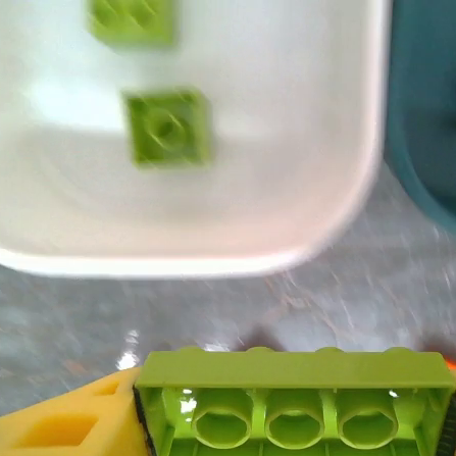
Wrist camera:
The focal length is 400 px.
Operator: If you cropped rows off the bottom of the photo one at a time, which of the green brick @ (121, 22) or the glossy lime brick @ (168, 122) would disappear first?
1: the glossy lime brick
2: the green brick
Robot: 1: the glossy lime brick
Operator: Suppose the image is a map with north at the bottom. Is the glossy lime brick @ (168, 122) north of the green brick @ (121, 22)?
1: no
2: yes
Robot: 2: yes
